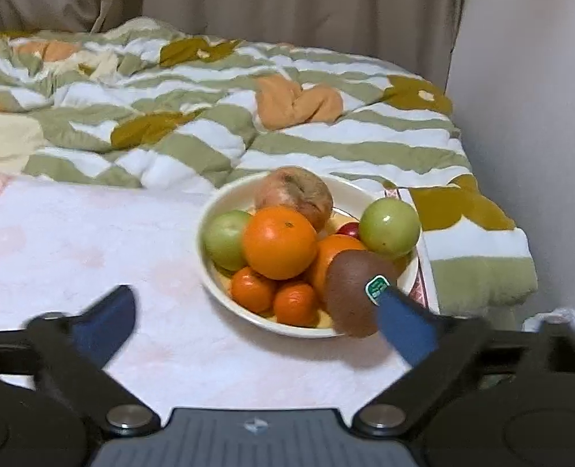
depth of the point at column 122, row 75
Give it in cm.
Maybe 107.5 cm.
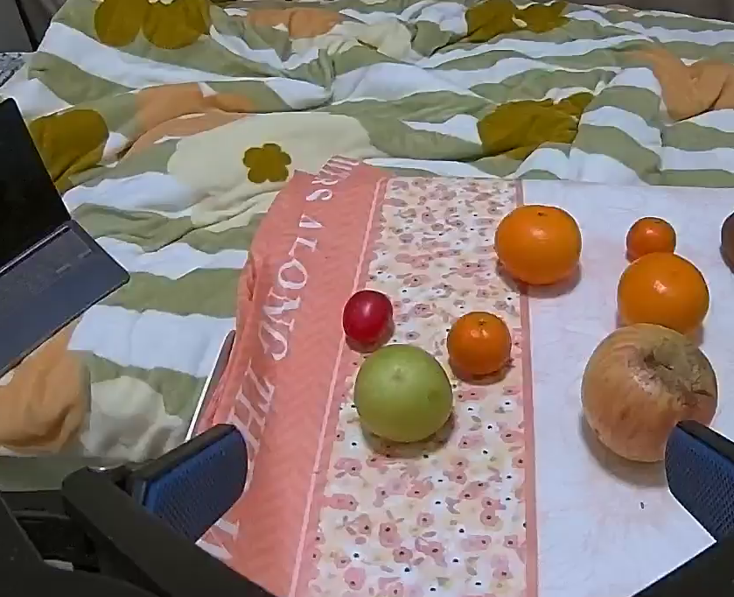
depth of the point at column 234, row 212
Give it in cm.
Maybe 84.9 cm.
